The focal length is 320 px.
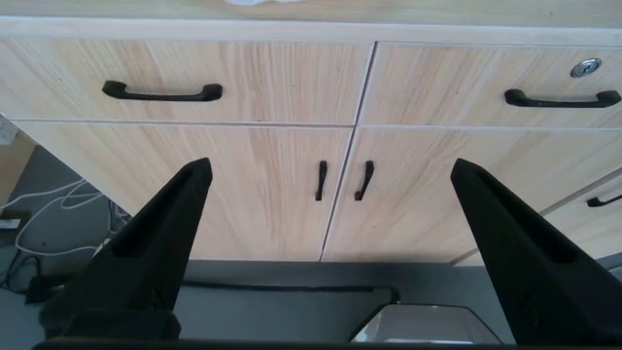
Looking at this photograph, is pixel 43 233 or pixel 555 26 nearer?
pixel 555 26

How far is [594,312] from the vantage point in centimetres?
7.2

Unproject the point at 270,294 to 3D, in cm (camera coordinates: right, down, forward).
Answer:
(-13.1, 35.9, 102.7)

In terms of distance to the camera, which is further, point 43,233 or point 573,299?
point 43,233

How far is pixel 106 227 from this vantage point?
1094 mm

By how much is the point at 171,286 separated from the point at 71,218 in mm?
1278

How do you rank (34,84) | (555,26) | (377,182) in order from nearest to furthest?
1. (555,26)
2. (34,84)
3. (377,182)

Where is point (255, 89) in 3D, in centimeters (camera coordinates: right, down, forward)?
(-6.5, -10.2, 37.0)

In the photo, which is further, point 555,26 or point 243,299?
point 243,299

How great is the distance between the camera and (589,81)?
363 mm

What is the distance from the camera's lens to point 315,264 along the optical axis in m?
1.08

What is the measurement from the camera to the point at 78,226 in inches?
43.08

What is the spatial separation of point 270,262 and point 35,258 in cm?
75.7

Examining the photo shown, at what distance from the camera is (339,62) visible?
0.34 m

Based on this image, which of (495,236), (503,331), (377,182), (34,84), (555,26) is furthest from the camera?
(503,331)

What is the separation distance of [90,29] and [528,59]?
0.43 metres

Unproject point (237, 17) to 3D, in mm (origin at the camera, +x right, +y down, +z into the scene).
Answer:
(-67, -147, 294)

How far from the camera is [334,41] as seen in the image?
31.3 cm

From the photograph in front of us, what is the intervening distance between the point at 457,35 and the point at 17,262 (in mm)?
1368

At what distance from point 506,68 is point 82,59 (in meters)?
0.44

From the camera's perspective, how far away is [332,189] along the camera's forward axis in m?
0.59

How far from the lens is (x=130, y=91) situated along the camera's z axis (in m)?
0.37

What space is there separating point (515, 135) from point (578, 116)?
70mm
